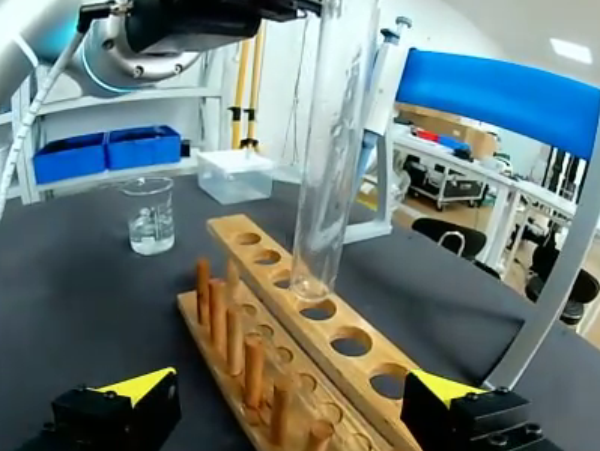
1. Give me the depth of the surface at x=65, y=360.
That's 7.6 inches.
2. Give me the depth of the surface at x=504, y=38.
That's 141.2 inches.
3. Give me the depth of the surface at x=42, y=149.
That's 54.5 inches.
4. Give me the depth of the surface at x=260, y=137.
That's 100.5 inches.
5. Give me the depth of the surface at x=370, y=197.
That's 88.5 inches.
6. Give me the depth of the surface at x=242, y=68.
That's 61.9 inches.
